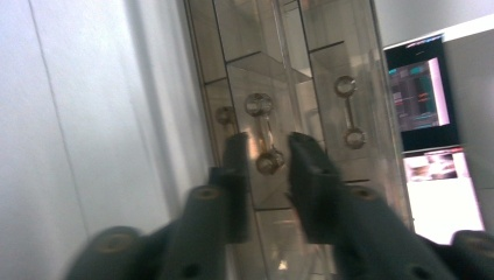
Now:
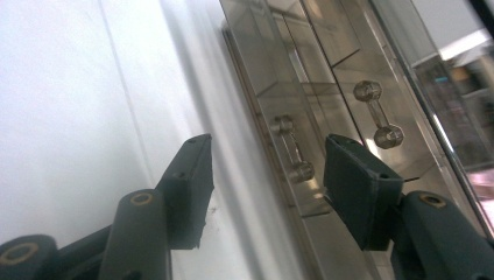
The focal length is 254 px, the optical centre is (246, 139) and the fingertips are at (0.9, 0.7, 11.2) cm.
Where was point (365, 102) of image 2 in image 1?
[343, 98]
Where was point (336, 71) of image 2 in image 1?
[313, 57]
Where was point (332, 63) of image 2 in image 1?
[311, 48]
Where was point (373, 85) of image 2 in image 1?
[355, 83]
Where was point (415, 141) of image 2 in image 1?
[378, 146]
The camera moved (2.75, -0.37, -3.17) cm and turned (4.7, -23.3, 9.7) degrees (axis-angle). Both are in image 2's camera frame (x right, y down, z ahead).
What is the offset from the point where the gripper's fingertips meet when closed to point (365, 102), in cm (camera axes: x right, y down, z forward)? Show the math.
Same point in image 1: (343, 98)
Lens distortion: small
Without the rotation = (343, 98) rotated by (-4.7, 23.3, -9.7) degrees = (479, 80)
Disparity in x = 479 - 365 = 114 px
Pixels from centre = 479 - 246 = 233 px
Depth = (focal length × move right - pixels from centre × move ahead) / disparity = (254 × 2.75 - 233 × (-3.17)) / 114 = (698.5 - (-738.61)) / 114 = 1437.11 / 114 = 12.6 cm
Right of the camera = (x - centre x) × depth / focal length = (365 - 246) × 12.6 / 254 = 5.9 cm
Down from the camera = (y - centre y) × depth / focal length = (102 - 139) × 12.6 / 254 = -1.8 cm
Offset = (right, down, depth) - fingertips = (5.9, -1.8, 12.6) - (0.9, 0.7, 11.2) = (5.0, -2.5, 1.4) cm
Between the fingers? no
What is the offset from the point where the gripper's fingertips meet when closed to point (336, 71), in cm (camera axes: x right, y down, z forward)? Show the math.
Same point in image 1: (313, 57)
Lens distortion: small
Without the rotation = (313, 57) rotated by (-4.7, 23.3, -9.7) degrees = (423, 44)
Disparity in x = 423 - 336 = 87 px
Pixels from centre = 423 - 246 = 177 px
Depth = (focal length × move right - pixels from centre × move ahead) / disparity = (254 × 2.75 - 177 × (-3.17)) / 87 = (698.5 - (-561.09)) / 87 = 1259.59 / 87 = 14.5 cm
Right of the camera = (x - centre x) × depth / focal length = (336 - 246) × 14.5 / 254 = 5.1 cm
Down from the camera = (y - centre y) × depth / focal length = (71 - 139) × 14.5 / 254 = -3.9 cm
Offset = (right, down, depth) - fingertips = (5.1, -3.9, 14.5) - (0.9, 0.7, 11.2) = (4.2, -4.6, 3.3) cm
Between the fingers? no
